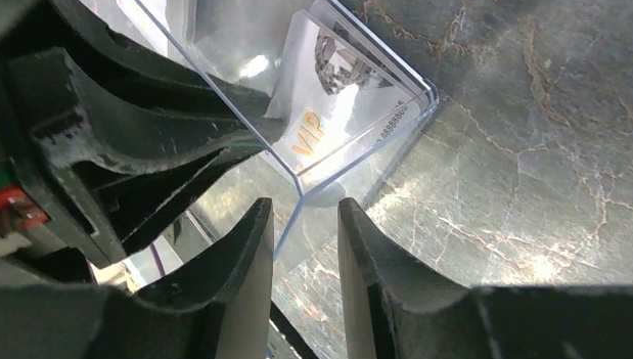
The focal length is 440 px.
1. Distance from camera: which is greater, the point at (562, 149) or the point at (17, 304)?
point at (562, 149)
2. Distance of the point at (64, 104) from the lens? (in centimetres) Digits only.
7.7
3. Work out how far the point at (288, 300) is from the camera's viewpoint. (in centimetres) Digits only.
33.4
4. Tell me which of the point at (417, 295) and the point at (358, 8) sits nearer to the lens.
point at (417, 295)
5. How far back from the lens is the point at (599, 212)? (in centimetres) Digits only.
12.3
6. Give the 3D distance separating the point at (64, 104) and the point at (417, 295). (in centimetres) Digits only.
6.9
